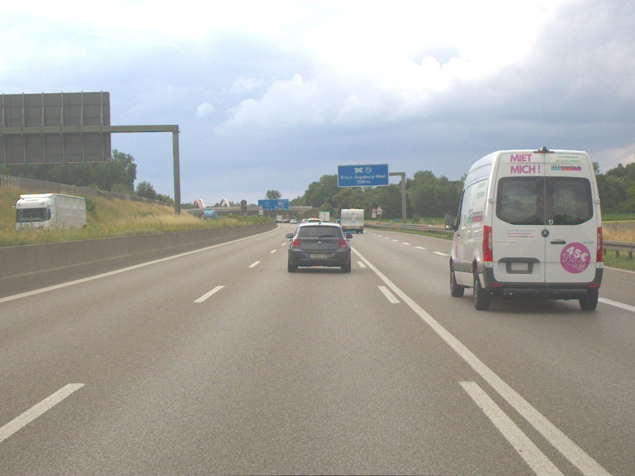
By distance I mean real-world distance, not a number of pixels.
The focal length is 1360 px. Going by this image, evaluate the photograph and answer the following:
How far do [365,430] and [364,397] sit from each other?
166 cm

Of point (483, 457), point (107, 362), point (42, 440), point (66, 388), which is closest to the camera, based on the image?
point (483, 457)

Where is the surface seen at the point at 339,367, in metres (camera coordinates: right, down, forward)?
(0.22, 1.31, 13.83)

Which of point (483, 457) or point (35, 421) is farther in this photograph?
point (35, 421)

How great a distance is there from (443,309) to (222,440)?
13162mm

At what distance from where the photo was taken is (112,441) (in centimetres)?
928

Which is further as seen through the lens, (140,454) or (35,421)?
(35,421)

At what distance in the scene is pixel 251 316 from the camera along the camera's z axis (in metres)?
20.7

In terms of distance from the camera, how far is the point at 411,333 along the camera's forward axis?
17.8 metres

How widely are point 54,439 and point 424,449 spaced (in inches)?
99.6

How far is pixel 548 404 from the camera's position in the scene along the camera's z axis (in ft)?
36.3

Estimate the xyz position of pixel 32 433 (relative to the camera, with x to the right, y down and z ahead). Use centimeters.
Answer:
(-202, 138, 966)

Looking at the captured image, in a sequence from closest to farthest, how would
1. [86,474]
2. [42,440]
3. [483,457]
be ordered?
[86,474]
[483,457]
[42,440]

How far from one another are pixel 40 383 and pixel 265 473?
491 cm

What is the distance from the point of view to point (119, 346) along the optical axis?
1608 centimetres

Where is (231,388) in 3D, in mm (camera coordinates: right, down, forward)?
(-771, 1333, 12159)

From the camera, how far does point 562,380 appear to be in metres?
12.8

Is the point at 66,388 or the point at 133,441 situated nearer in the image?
the point at 133,441

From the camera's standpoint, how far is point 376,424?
10.0m

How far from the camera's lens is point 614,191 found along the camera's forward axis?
20.5 m

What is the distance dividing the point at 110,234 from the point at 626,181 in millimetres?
24809

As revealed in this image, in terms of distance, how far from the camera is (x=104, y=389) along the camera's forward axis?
12040 millimetres

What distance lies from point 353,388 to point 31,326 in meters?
7.76
